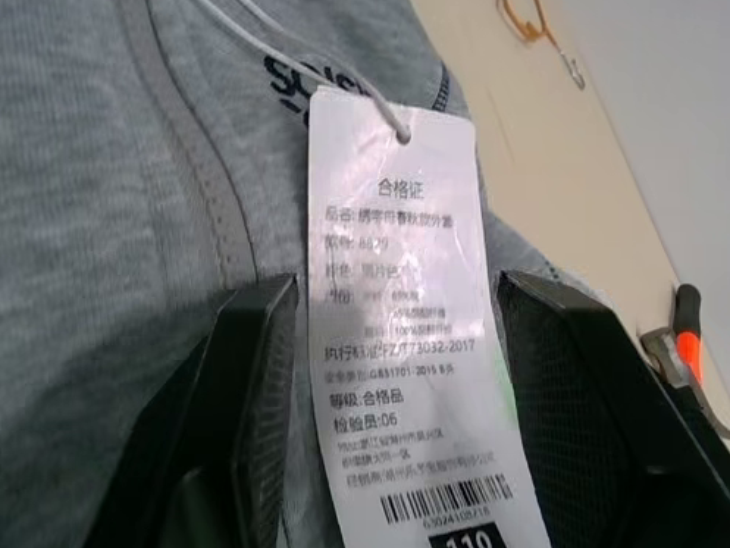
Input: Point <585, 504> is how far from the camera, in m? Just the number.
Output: 0.069
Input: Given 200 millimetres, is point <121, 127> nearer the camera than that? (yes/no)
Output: Yes.
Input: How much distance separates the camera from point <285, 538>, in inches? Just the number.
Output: 3.9
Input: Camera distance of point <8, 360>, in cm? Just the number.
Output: 7.5
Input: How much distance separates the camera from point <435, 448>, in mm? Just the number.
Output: 119
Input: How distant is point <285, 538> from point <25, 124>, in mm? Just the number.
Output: 80
